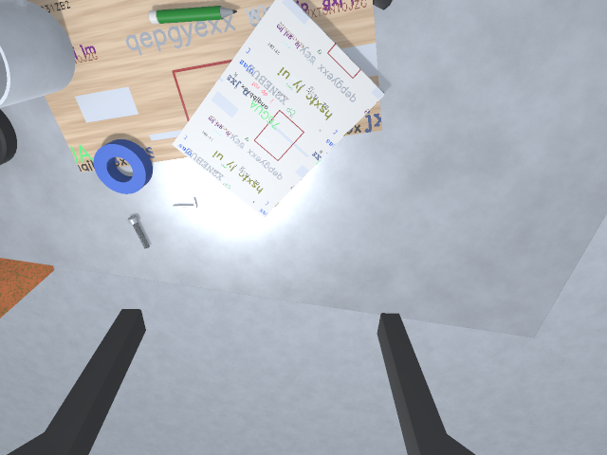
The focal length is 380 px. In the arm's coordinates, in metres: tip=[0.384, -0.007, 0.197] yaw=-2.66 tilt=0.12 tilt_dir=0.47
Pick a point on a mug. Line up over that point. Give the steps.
Mug: at (31, 53)
Spot straight below the gripper: (315, 126)
Offset right in the image ≈ -0.264 m
Offset up in the image ≈ 0.065 m
Image right, in the arm's axes = (cos(yaw), sin(yaw)) = (cos(-2.66), sin(-2.66)) = (-0.886, -0.463)
Image up, in the arm's axes = (-sin(yaw), cos(yaw)) = (0.463, -0.886)
Move = offset right * image right + offset up * image up = -0.264 * (-0.886, -0.463) + 0.065 * (0.463, -0.886) = (0.264, 0.065) m
Goal = tip + move = (0.384, -0.007) + (0.264, 0.065) = (0.648, 0.058) m
Length of the move = sqrt(0.264^2 + 0.065^2) = 0.272 m
Lined up to begin with (within 0.02 m)? 0.272 >= 0.02, so no
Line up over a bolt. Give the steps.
Bolt: at (138, 230)
Spot straight below the gripper: (315, 126)
Offset right in the image ≈ -0.229 m
Offset up in the image ≈ -0.155 m
Image right, in the arm's axes = (cos(yaw), sin(yaw)) = (cos(-2.66), sin(-2.66)) = (-0.886, -0.463)
Image up, in the arm's axes = (-sin(yaw), cos(yaw)) = (0.463, -0.886)
Move = offset right * image right + offset up * image up = -0.229 * (-0.886, -0.463) + (-0.155) * (0.463, -0.886) = (0.131, 0.243) m
Goal = tip + move = (0.384, -0.007) + (0.131, 0.243) = (0.515, 0.236) m
Length of the move = sqrt(0.131^2 + 0.243^2) = 0.276 m
Lined up to begin with (within 0.02 m)? 0.276 >= 0.02, so no
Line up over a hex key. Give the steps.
Hex key: at (188, 205)
Spot straight below the gripper: (315, 126)
Offset right in the image ≈ -0.159 m
Offset up in the image ≈ -0.113 m
Image right, in the arm's axes = (cos(yaw), sin(yaw)) = (cos(-2.66), sin(-2.66)) = (-0.886, -0.463)
Image up, in the arm's axes = (-sin(yaw), cos(yaw)) = (0.463, -0.886)
Move = offset right * image right + offset up * image up = -0.159 * (-0.886, -0.463) + (-0.113) * (0.463, -0.886) = (0.089, 0.174) m
Goal = tip + move = (0.384, -0.007) + (0.089, 0.174) = (0.473, 0.167) m
Length of the move = sqrt(0.089^2 + 0.174^2) = 0.195 m
Lined up to begin with (within 0.02 m)? 0.195 >= 0.02, so no
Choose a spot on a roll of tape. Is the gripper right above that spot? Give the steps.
Roll of tape: at (112, 172)
Spot straight below the gripper: (315, 126)
Offset right in the image ≈ -0.245 m
Offset up in the image ≈ -0.071 m
Image right, in the arm's axes = (cos(yaw), sin(yaw)) = (cos(-2.66), sin(-2.66)) = (-0.886, -0.463)
Image up, in the arm's axes = (-sin(yaw), cos(yaw)) = (0.463, -0.886)
Move = offset right * image right + offset up * image up = -0.245 * (-0.886, -0.463) + (-0.071) * (0.463, -0.886) = (0.184, 0.176) m
Goal = tip + move = (0.384, -0.007) + (0.184, 0.176) = (0.568, 0.169) m
Length of the move = sqrt(0.184^2 + 0.176^2) = 0.255 m
Lined up (within 0.02 m)? 0.255 >= 0.02, so no
